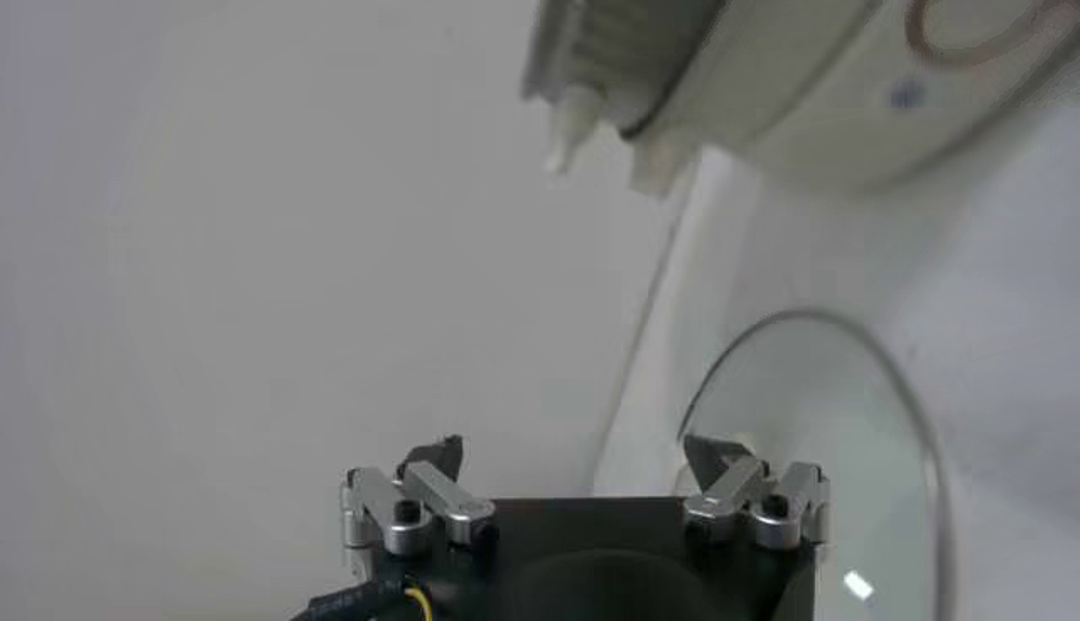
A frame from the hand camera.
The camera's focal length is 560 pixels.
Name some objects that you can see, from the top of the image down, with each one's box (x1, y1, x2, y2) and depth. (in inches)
white kitchen appliance: [525, 0, 1080, 196], 10.1 in
clear glass lid: [682, 310, 952, 621], 13.1 in

